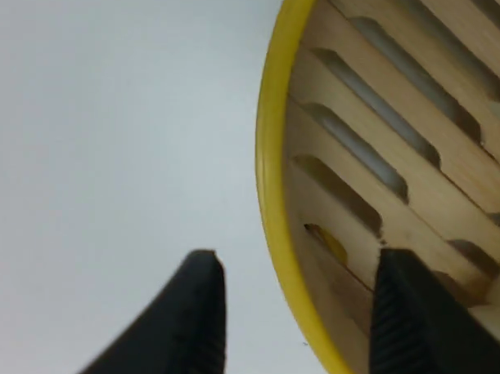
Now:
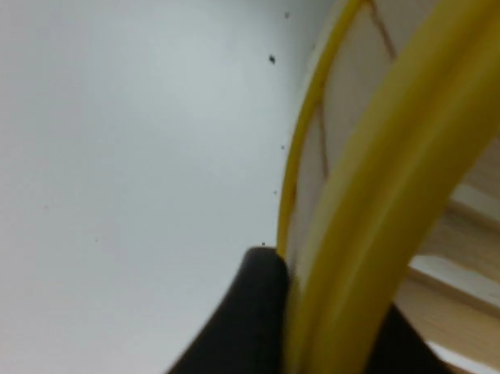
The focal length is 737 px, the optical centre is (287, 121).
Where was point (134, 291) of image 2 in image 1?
[172, 185]
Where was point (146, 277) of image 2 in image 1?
[186, 177]
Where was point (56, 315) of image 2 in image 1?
[100, 182]
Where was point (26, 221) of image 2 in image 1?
[117, 92]
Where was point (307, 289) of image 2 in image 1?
on the gripper
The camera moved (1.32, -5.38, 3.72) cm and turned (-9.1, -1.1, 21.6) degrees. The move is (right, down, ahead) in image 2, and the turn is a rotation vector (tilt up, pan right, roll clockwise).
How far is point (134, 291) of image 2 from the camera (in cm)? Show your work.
Same point in image 1: (172, 185)
Lens distortion: small
Corrected for the turn = (172, 185) rotated by (9.1, 1.1, -21.6) degrees = (196, 105)
Disparity in y = 105 − 291 = -186 px
Pixels from centre = 105 − 121 = -16 px
Depth = (focal length × move down − pixels from centre × move ahead) / disparity = (737 × (-5.38) − (-16) × 3.72) / (-186) = (-3965.06 − (-59.52)) / (-186) = -3905.54 / (-186) = 21.0 cm
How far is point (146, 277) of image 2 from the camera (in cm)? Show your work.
Same point in image 1: (186, 177)
Lens distortion: small
Corrected for the turn = (186, 177) rotated by (9.1, 1.1, -21.6) degrees = (206, 93)
Disparity in y = 93 − 277 = -184 px
Pixels from centre = 93 − 121 = -28 px
Depth = (focal length × move down − pixels from centre × move ahead) / disparity = (737 × (-5.38) − (-28) × 3.72) / (-184) = (-3965.06 − (-104.16)) / (-184) = -3860.9 / (-184) = 21.0 cm
